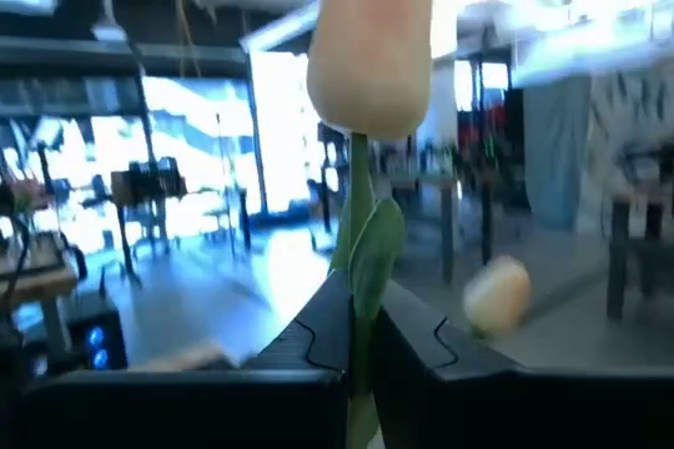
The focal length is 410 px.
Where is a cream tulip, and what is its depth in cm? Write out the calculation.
Pixel: (370, 62)
Opposite edges: (307, 69), (431, 69)
Size in the image = 431 - 307 = 124 px
Real size ≈ 2.8 cm
Distance from the camera = focal length · real size / size in the image = 410 · 2.8 / 124 = 9.3 cm
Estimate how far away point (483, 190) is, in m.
3.518
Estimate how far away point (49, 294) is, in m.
1.378
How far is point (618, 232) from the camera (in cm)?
236.0
